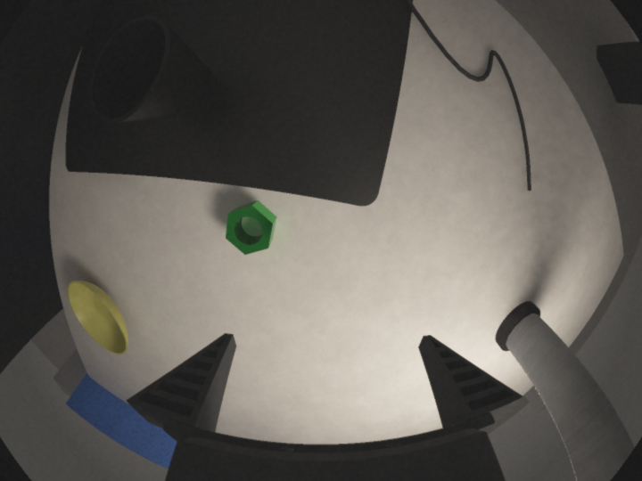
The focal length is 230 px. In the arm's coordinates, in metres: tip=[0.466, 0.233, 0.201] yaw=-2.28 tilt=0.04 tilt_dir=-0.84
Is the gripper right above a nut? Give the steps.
Nut: at (244, 238)
Spot straight below the gripper: (324, 258)
Offset right in the picture ≈ -0.071 m
Offset up in the picture ≈ 0.022 m
Picture right, in the arm's axes = (cos(yaw), sin(yaw)) = (cos(-2.28), sin(-2.28)) = (-0.651, -0.759)
Picture up, in the arm's axes = (-sin(yaw), cos(yaw)) = (0.759, -0.651)
Move = offset right * picture right + offset up * picture up = -0.071 * (-0.651, -0.759) + 0.022 * (0.759, -0.651) = (0.063, 0.040) m
Target = tip + move = (0.466, 0.233) + (0.063, 0.040) = (0.529, 0.273) m
Length of the move = sqrt(0.063^2 + 0.040^2) = 0.075 m
Lined up (within 0.02 m)? 0.075 >= 0.02, so no
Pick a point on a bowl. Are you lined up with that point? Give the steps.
Bowl: at (99, 315)
Spot straight below the gripper: (324, 258)
Offset right in the picture ≈ -0.363 m
Offset up in the picture ≈ -0.124 m
Picture right, in the arm's axes = (cos(yaw), sin(yaw)) = (cos(-2.28), sin(-2.28)) = (-0.651, -0.759)
Picture up, in the arm's axes = (-sin(yaw), cos(yaw)) = (0.759, -0.651)
Move = offset right * picture right + offset up * picture up = -0.363 * (-0.651, -0.759) + (-0.124) * (0.759, -0.651) = (0.142, 0.356) m
Target = tip + move = (0.466, 0.233) + (0.142, 0.356) = (0.608, 0.589) m
Length of the move = sqrt(0.142^2 + 0.356^2) = 0.383 m
Lined up (within 0.02 m)? 0.383 >= 0.02, so no
